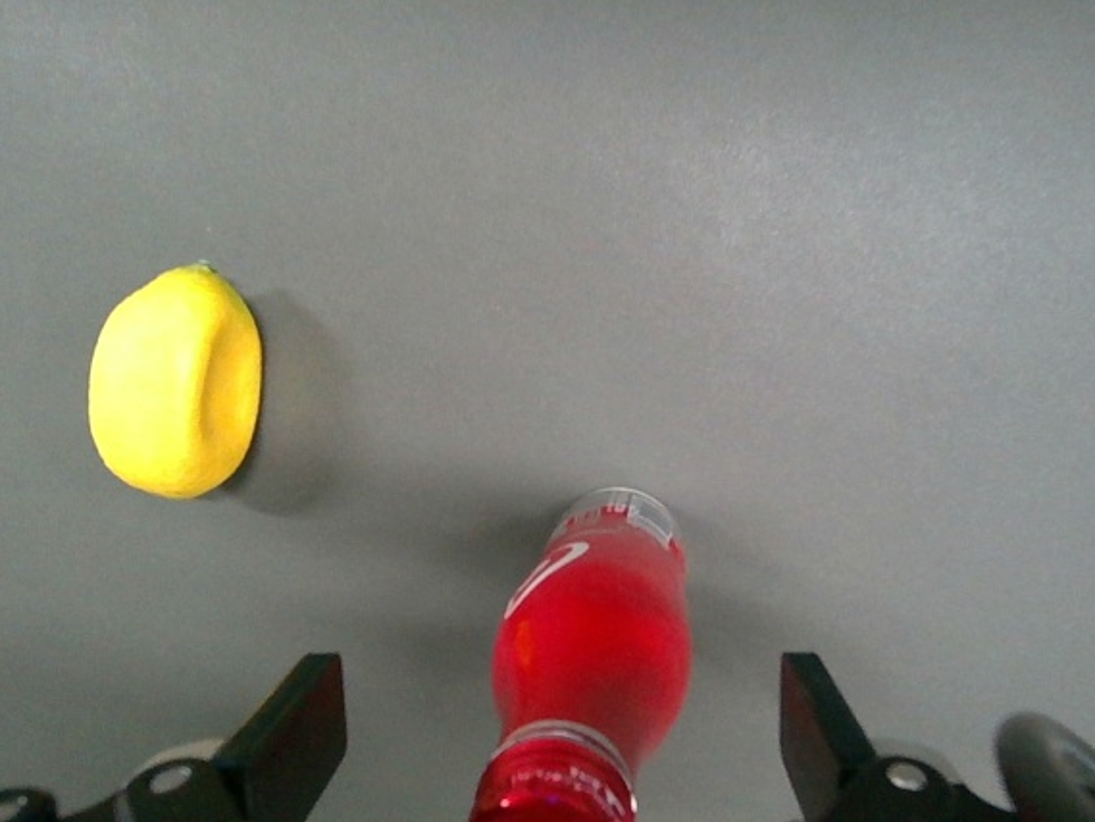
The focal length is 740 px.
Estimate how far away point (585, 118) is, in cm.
28.2
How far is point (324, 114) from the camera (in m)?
0.29
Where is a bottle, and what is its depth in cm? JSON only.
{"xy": [593, 651], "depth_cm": 15.9}
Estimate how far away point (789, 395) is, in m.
0.29
